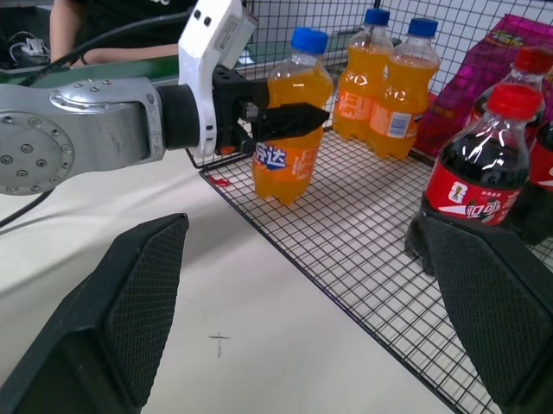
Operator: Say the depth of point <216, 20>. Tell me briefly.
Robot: Roughly 21.0 centimetres.
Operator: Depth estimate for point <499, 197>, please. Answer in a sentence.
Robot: It's 24.0 centimetres away.
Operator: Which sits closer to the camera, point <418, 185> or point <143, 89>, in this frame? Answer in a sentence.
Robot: Point <143, 89> is in front.
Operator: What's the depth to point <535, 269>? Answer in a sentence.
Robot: The depth is 6.6 centimetres.
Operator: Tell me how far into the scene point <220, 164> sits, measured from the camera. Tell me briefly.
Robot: Estimated at 40.7 centimetres.
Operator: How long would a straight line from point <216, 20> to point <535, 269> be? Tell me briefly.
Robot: Roughly 21.1 centimetres.
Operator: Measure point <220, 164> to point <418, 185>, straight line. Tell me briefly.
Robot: roughly 23.7 centimetres
